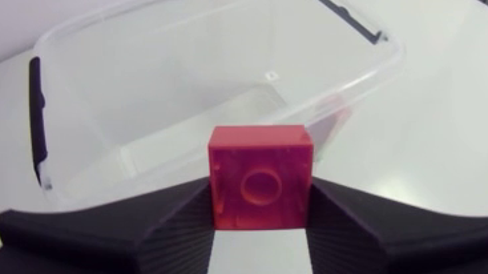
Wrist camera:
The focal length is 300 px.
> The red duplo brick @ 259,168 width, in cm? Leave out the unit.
3.2
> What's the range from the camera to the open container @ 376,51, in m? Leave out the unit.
0.250
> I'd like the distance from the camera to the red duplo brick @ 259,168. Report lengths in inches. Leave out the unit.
3.6
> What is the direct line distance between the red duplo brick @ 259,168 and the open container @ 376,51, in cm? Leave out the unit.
20.0
